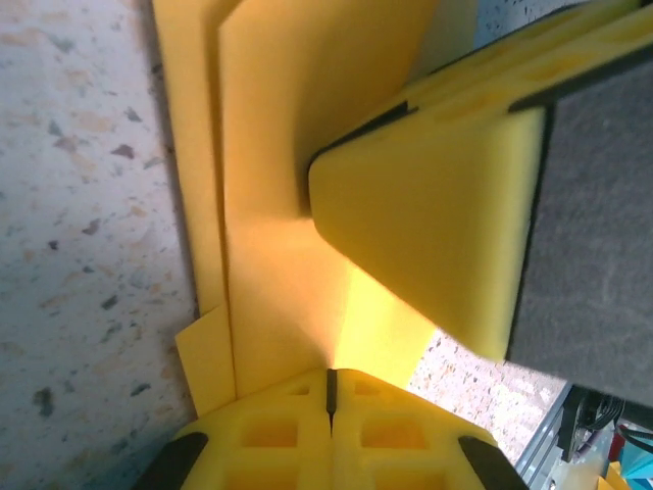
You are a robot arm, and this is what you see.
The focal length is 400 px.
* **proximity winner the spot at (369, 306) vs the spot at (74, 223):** spot at (74, 223)
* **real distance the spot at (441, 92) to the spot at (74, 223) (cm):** 6
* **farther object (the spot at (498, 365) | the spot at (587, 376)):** spot at (498, 365)
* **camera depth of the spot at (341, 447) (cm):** 6
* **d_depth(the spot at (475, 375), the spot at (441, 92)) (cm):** 10
